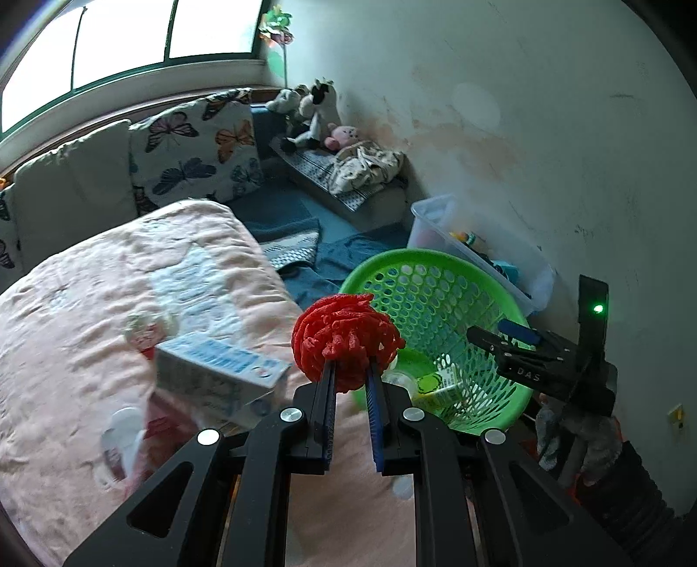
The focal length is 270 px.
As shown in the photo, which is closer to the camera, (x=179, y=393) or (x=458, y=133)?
(x=179, y=393)

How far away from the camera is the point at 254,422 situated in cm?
17.6

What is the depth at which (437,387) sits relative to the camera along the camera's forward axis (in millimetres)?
392

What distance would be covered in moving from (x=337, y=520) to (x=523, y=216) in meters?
0.92

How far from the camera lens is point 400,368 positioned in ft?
1.73

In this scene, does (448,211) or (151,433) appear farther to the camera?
(448,211)

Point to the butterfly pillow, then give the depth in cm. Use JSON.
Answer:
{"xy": [196, 148], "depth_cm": 81.1}

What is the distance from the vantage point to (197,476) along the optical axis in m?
0.05

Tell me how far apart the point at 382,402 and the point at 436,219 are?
2.757 ft

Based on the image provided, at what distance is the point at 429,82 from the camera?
725mm

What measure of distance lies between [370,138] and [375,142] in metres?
0.03

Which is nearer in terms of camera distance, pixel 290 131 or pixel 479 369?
pixel 479 369

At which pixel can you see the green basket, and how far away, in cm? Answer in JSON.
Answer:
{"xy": [435, 279], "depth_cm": 40.3}

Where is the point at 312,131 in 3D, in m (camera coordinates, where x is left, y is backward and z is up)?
(0.158, -1.015, 0.729)

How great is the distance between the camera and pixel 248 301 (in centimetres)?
30.9

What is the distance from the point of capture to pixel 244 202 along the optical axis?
102.8cm

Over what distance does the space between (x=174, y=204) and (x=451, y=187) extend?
885mm

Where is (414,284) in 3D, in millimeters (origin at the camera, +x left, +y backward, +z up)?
(-105, -411, 20)

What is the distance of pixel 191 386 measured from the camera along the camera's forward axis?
0.17m
